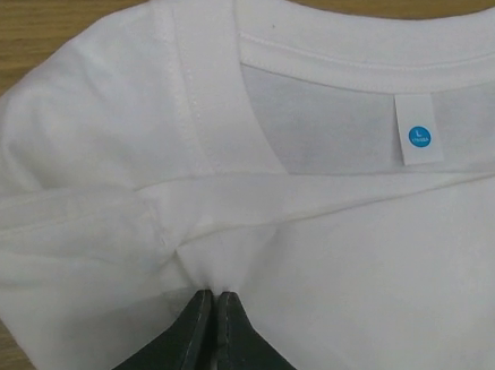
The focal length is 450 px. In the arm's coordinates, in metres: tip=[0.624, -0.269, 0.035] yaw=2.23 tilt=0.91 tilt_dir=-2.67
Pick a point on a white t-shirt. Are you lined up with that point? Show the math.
White t-shirt: pixel (380, 178)
Where the gripper would land if lowered straight down: (216, 302)
Gap right in the picture ≈ 0.059 m
Gap up in the picture ≈ 0.044 m
Picture right, in the arm's axes = (cos(yaw), sin(yaw)) = (cos(2.23), sin(2.23)) = (-0.612, 0.790)
Picture up, in the arm's axes = (-sin(yaw), cos(yaw)) = (-0.790, -0.612)
Move = gap right · picture right + gap up · picture up = 0.059 · (-0.612, 0.790) + 0.044 · (-0.790, -0.612) = (-0.071, 0.020) m
Target = tip + move = (0.624, -0.269) + (-0.071, 0.020) = (0.553, -0.249) m
Length of the move = √((-0.071)² + 0.020²) = 0.074 m
Lined up (within 0.02 m)? 0.074 ≥ 0.02, so no
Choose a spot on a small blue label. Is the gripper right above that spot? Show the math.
Small blue label: pixel (419, 136)
Where the gripper would land if lowered straight down: (216, 302)
Gap right in the picture ≈ 0.077 m
Gap up in the picture ≈ 0.060 m
Picture right, in the arm's axes = (cos(yaw), sin(yaw)) = (cos(2.23), sin(2.23)) = (-0.612, 0.790)
Picture up, in the arm's axes = (-sin(yaw), cos(yaw)) = (-0.790, -0.612)
Move = gap right · picture right + gap up · picture up = 0.077 · (-0.612, 0.790) + 0.060 · (-0.790, -0.612) = (-0.095, 0.024) m
Target = tip + move = (0.624, -0.269) + (-0.095, 0.024) = (0.529, -0.245) m
Length of the move = √((-0.095)² + 0.024²) = 0.098 m
Lined up (within 0.02 m)? 0.098 ≥ 0.02, so no
